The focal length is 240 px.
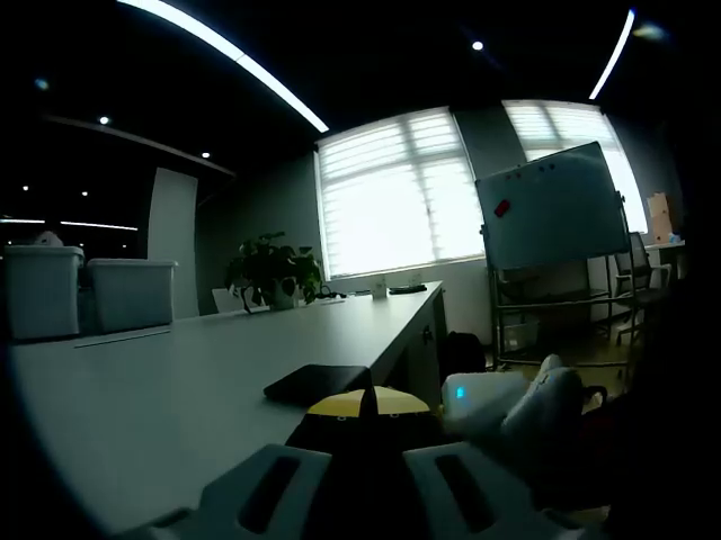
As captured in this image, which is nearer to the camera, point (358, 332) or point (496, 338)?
point (358, 332)

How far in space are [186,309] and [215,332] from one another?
107.46 inches

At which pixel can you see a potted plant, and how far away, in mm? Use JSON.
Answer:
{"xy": [270, 270], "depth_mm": 893}

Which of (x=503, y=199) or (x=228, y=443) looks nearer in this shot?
(x=228, y=443)

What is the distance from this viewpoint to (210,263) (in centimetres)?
333.8

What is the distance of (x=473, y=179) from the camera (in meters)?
2.084

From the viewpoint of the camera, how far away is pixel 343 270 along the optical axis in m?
2.559

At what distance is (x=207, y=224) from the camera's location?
134.46 inches

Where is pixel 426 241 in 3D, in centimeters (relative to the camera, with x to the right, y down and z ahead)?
(56.7, -31.8, 225.3)

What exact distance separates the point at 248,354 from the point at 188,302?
3019 mm

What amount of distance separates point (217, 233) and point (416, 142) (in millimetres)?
3229

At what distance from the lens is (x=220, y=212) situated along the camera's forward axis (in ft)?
10.830

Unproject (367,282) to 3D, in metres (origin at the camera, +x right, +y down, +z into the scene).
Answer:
(0.000, 0.090, 2.406)

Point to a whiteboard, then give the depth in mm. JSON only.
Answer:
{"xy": [553, 212], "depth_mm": 970}

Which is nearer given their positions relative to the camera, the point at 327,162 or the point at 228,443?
the point at 228,443

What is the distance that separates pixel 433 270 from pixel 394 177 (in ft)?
3.493

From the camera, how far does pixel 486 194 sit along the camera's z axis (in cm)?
131.0

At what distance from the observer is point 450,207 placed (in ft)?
7.138

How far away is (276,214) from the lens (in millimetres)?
2866
